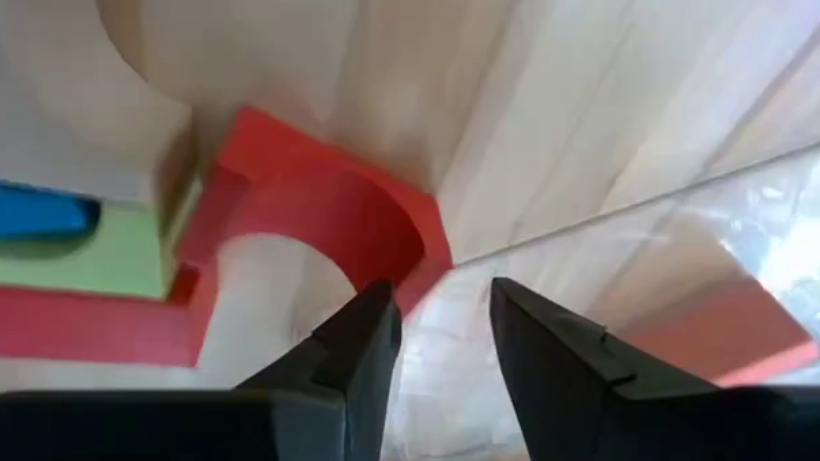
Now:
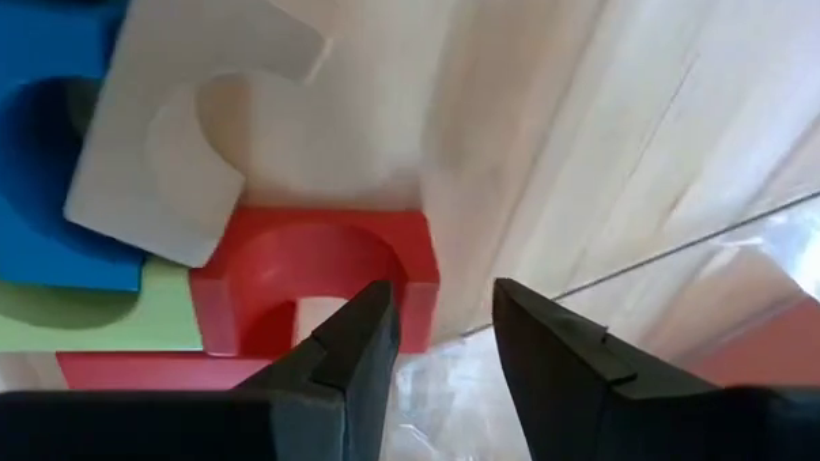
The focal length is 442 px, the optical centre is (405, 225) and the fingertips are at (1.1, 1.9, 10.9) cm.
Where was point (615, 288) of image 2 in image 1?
[561, 248]
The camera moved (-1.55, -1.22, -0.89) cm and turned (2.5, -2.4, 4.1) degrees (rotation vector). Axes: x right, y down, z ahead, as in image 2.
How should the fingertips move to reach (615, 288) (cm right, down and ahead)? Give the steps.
In image 1: (561, 248)
Lens distortion: small
Without the rotation = (561, 248) rotated by (-2.5, 2.4, -4.1) degrees = (585, 256)
Disparity in y = 256 − 288 = -32 px
Pixels from centre = 256 − 225 = 31 px
Depth = (focal length × move down − pixels from centre × move ahead) / disparity = (442 × (-1.22) − 31 × (-0.89)) / (-32) = (-539.24 − (-27.59)) / (-32) = -511.65 / (-32) = 16.0 cm
Right of the camera = (x − centre x) × depth / focal length = (615 − 405) × 16.0 / 442 = 7.6 cm
Down from the camera = (y − centre y) × depth / focal length = (288 − 225) × 16.0 / 442 = 2.3 cm
From the fingertips = (right, down, depth) − fingertips = (7.6, 2.3, 16.0) − (1.1, 1.9, 10.9) = (6.5, 0.4, 5.1) cm
Between the fingers? no
